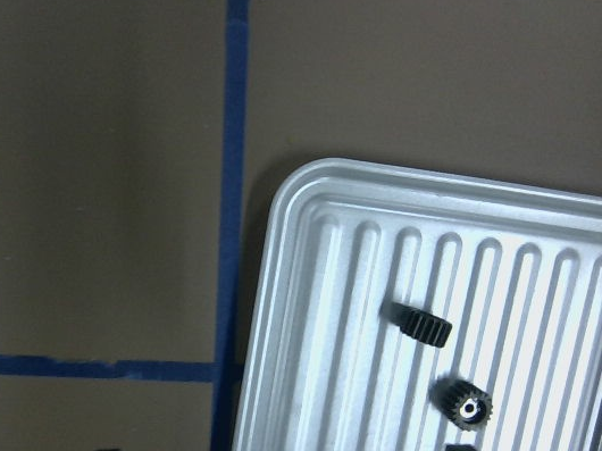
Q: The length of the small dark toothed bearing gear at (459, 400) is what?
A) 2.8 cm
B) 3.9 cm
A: A) 2.8 cm
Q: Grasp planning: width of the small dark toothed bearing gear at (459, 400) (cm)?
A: 1.9 cm
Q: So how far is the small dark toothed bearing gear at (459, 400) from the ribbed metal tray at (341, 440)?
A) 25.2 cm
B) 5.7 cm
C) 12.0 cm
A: B) 5.7 cm
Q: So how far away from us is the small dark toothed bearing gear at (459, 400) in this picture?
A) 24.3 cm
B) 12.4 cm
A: A) 24.3 cm
